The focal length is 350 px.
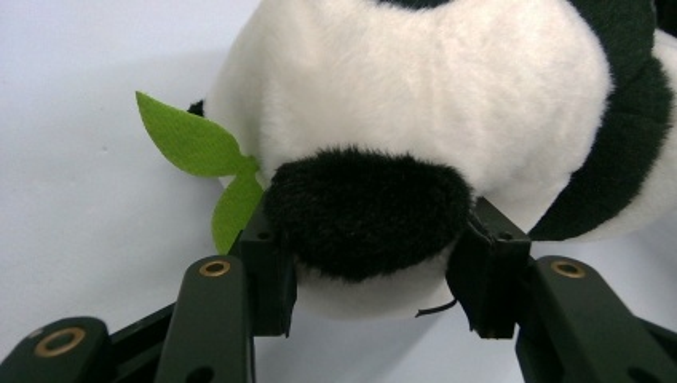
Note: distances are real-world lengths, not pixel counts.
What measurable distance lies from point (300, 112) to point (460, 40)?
40mm

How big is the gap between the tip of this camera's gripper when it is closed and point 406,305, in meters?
0.03

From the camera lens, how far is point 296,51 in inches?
3.03

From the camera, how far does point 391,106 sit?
7.5 centimetres

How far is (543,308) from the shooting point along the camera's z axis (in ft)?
0.20

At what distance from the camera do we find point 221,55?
199mm

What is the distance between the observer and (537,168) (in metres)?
0.09

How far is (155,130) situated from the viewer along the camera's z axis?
0.09 m

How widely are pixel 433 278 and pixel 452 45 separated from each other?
0.187ft

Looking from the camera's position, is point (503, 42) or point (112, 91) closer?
point (503, 42)

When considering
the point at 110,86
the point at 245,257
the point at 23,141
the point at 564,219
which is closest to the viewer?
the point at 245,257

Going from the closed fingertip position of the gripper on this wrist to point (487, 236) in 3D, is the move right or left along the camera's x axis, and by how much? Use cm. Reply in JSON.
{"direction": "right", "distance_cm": 2.3}

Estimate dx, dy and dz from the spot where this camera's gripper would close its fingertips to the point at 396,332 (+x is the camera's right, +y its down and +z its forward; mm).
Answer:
(18, 59, 49)

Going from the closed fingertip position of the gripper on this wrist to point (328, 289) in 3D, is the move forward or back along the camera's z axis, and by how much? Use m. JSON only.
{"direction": "back", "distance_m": 0.027}

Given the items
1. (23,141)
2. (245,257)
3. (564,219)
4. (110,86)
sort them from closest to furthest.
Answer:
(245,257)
(564,219)
(23,141)
(110,86)

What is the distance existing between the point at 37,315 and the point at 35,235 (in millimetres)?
28

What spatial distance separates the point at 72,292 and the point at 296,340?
0.272 feet

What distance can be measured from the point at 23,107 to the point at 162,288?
0.10 metres

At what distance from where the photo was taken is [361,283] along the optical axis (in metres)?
0.08

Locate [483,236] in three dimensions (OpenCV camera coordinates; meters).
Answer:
(0.031, 0.010, 0.075)

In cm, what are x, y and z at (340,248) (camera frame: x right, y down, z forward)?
(0.0, 1.2, 7.6)

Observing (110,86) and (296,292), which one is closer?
(296,292)

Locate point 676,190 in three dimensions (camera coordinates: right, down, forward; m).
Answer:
(0.096, 0.000, 0.098)

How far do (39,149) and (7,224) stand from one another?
32 millimetres

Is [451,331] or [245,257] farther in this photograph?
[451,331]

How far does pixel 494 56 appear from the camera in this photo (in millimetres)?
79

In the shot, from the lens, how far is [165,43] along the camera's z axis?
7.30 inches
